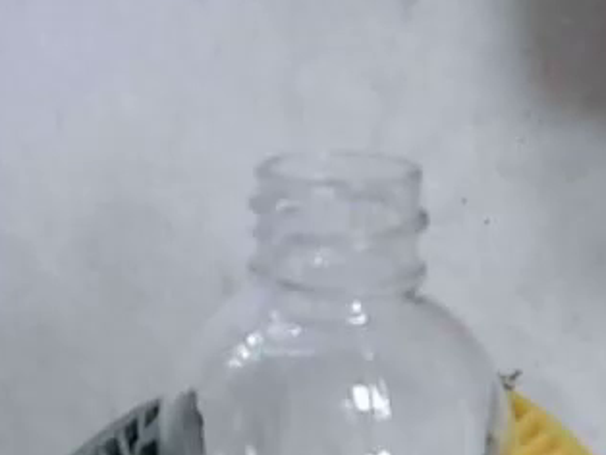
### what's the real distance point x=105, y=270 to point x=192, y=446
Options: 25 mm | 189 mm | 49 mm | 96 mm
96 mm

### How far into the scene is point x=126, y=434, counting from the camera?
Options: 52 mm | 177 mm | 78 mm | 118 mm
118 mm

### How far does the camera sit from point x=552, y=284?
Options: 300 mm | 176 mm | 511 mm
176 mm

